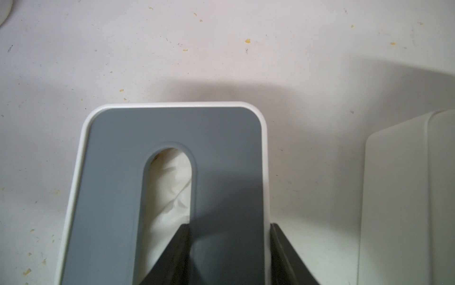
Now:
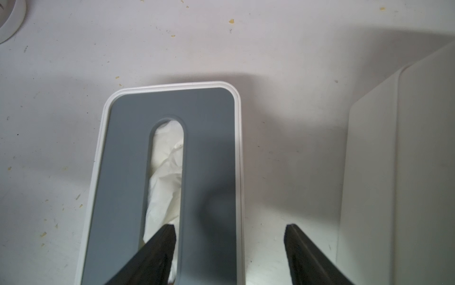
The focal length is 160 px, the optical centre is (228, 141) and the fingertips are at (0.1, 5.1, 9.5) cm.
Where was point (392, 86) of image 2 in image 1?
[421, 128]
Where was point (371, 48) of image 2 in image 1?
[384, 81]
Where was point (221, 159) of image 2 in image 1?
[244, 202]
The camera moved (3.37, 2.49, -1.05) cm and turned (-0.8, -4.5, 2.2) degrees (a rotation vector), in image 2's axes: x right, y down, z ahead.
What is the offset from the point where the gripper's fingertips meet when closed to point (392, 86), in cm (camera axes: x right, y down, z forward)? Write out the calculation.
Match in image 1: (421, 128)
Lens distortion: small
Without the rotation = (421, 128) rotated by (0.8, 4.5, -2.2) degrees = (455, 116)
Parallax in x = 455 - 392 = 63 px
Pixels from centre = 455 - 228 = 227 px
Depth = (focal length * move right - pixels from centre * move ahead) / parallax = (160 * 3.37 - 227 * (-1.05)) / 63 = (539.2 - (-238.35)) / 63 = 777.55 / 63 = 12.3 cm
Right of the camera: about 12.7 cm
Down from the camera: about -3.9 cm
Offset = (right, down, depth) - fingertips = (12.7, -3.9, 12.3) - (0.1, 5.1, 9.5) = (12.6, -9.0, 2.8) cm
Is that point where the fingertips would close? no
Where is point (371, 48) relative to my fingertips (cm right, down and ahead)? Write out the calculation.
Match in image 1: (384, 81)
Lens distortion: small
Without the rotation = (384, 81) rotated by (0.8, 4.5, -2.2) degrees = (409, 66)
Parallax in x = 409 - 371 = 38 px
Pixels from centre = 409 - 228 = 181 px
Depth = (focal length * move right - pixels from centre * move ahead) / parallax = (160 * 3.37 - 181 * (-1.05)) / 38 = (539.2 - (-190.05)) / 38 = 729.25 / 38 = 19.2 cm
Right of the camera: about 17.4 cm
Down from the camera: about -10.4 cm
Offset = (right, down, depth) - fingertips = (17.4, -10.4, 19.2) - (0.1, 5.1, 9.5) = (17.3, -15.5, 9.7) cm
Is that point where the fingertips would close? no
